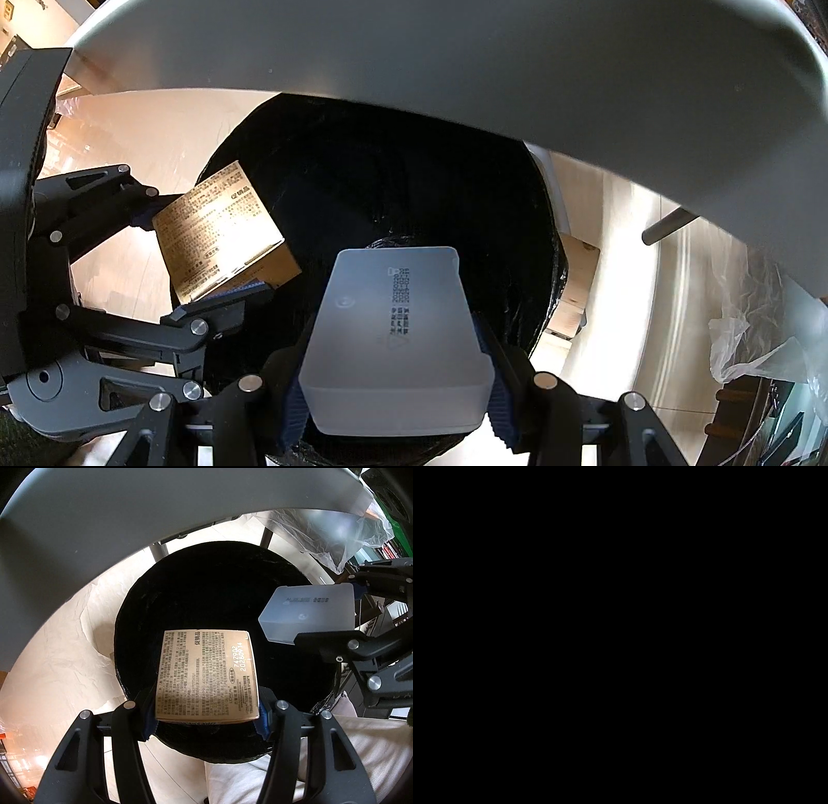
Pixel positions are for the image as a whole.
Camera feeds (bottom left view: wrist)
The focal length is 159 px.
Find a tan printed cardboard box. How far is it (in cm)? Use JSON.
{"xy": [206, 672], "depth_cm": 8.2}
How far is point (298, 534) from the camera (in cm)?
35.1
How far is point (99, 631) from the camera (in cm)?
79.2
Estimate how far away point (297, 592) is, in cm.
11.1
